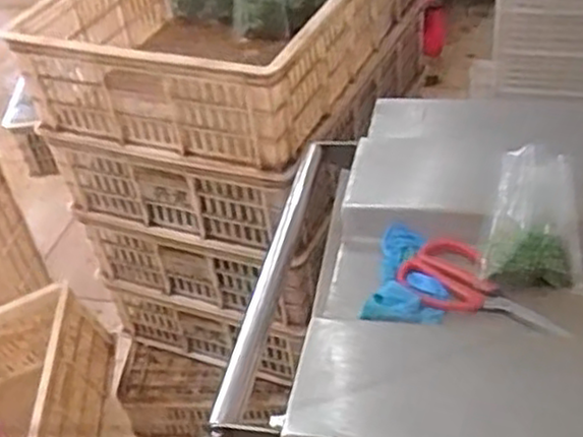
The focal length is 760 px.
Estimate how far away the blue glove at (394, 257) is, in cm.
71.6
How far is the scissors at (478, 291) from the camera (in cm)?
70.2
